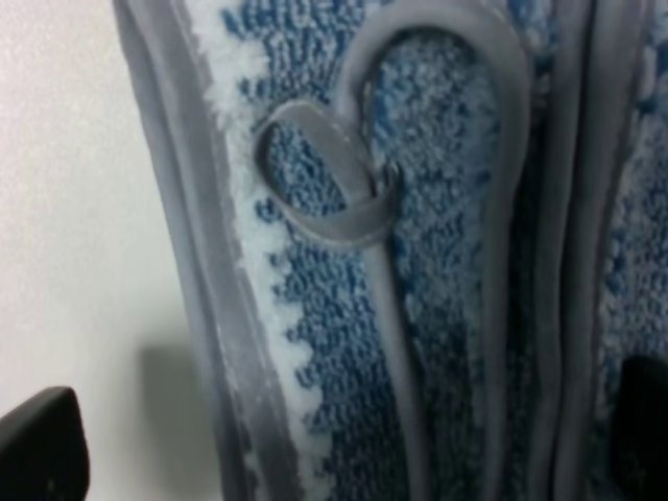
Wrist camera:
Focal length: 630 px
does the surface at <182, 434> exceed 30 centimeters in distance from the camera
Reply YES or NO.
NO
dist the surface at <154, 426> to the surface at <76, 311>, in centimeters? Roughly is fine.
3 centimeters
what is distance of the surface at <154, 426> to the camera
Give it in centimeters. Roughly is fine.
14 centimeters
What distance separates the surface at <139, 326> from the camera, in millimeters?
132 millimeters
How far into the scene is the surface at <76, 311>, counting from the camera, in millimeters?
129 millimeters
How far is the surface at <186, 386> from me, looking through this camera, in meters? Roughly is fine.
0.14 meters
